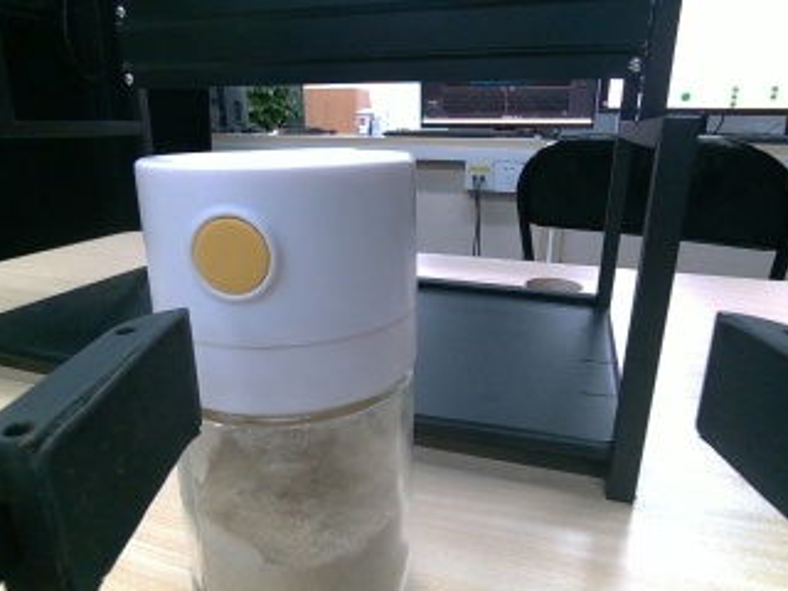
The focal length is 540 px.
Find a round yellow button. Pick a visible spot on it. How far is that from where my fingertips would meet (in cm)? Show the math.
Where the fingertips would meet: at (441, 326), depth ~ 11.2 cm
Round yellow button: at (230, 257), depth ~ 8.9 cm
Ahead = object depth - fingertip depth = 8.9 - 11.2 = -2.3 cm
Right of the fingertips ~ -3.7 cm
Down from the fingertips ~ -1.3 cm
Distance = sqrt(ahead**2 + right**2 + down**2) = sqrt((-2.3)**2 + (-3.7)**2 + (-1.3)**2) = 4.5 cm
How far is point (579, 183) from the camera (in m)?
0.961
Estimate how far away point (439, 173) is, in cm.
164.1
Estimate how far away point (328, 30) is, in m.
0.356
